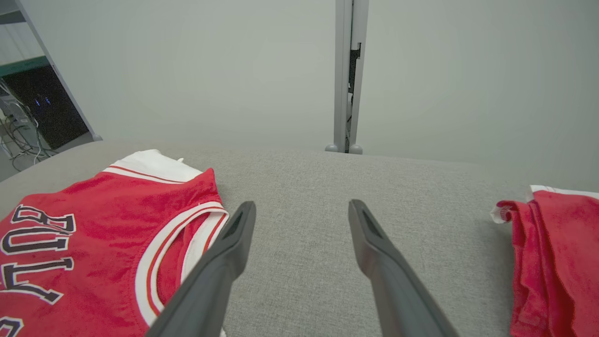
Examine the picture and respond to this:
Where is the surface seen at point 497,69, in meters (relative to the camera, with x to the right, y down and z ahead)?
(0.442, -0.259, 0.493)

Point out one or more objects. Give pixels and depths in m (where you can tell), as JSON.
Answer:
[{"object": "jersey", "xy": [93, 234], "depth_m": 0.217}, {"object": "desk", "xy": [421, 196], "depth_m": 0.286}, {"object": "folded red cloth", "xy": [557, 252]}]

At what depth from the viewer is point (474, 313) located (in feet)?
0.554

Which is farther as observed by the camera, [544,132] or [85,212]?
[544,132]

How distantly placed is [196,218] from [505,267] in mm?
301

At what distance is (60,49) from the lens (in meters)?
0.731

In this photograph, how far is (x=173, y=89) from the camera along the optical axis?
723 mm

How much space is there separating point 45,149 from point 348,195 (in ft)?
6.847

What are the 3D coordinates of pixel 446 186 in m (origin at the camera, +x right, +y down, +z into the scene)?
(0.196, 0.000, 0.304)

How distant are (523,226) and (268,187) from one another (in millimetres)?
260

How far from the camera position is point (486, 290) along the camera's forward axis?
7.16 inches

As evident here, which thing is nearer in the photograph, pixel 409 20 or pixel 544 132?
pixel 409 20

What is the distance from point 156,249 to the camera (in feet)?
0.713

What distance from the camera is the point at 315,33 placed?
544 millimetres

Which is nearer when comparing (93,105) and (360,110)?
(360,110)

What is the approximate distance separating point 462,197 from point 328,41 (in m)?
0.467

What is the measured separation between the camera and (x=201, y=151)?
437mm

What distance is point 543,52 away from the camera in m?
0.451
